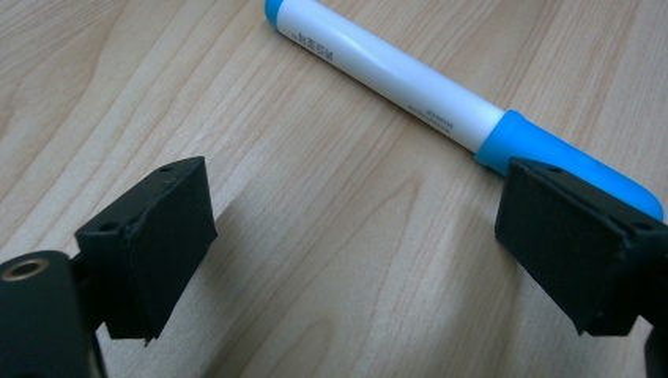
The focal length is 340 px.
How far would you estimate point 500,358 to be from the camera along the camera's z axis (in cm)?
8.7

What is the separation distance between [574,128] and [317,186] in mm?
89

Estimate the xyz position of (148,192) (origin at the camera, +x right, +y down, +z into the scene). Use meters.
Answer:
(-0.035, 0.001, 0.065)

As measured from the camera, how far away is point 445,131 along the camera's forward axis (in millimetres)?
106

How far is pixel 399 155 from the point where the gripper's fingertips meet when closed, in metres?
0.017

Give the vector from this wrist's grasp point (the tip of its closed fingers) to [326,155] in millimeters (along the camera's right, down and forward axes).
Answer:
(-7, -6, 2)

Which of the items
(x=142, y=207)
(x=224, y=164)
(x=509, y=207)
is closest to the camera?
(x=142, y=207)

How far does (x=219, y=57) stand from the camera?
0.124 metres

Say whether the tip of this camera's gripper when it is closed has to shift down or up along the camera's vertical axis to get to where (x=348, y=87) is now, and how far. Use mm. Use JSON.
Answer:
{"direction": "up", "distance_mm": 31}

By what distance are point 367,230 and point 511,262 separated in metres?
0.042

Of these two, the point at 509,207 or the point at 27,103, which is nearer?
the point at 509,207

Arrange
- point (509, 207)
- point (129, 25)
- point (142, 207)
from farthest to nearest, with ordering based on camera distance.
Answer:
point (129, 25) > point (509, 207) > point (142, 207)

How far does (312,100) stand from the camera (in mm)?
117

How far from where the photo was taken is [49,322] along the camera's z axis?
0.041 m

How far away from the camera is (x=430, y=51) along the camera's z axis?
12.6 cm

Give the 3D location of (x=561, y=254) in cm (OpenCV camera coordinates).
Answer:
(4.4, 1.3, 6.6)

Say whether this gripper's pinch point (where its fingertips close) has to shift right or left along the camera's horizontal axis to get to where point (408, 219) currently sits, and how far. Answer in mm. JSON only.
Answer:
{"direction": "right", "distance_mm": 17}

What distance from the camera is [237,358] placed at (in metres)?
0.087

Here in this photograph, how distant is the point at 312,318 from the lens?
90 mm

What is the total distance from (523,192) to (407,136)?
44 mm

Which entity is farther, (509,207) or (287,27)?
(287,27)

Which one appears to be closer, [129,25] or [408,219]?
[408,219]

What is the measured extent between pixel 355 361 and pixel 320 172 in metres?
0.054

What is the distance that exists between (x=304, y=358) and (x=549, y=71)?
12.7 cm

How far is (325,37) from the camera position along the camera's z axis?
0.115m

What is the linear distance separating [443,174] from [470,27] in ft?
0.214

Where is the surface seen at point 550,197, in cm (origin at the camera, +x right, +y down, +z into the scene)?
(4.4, 0.2, 6.9)
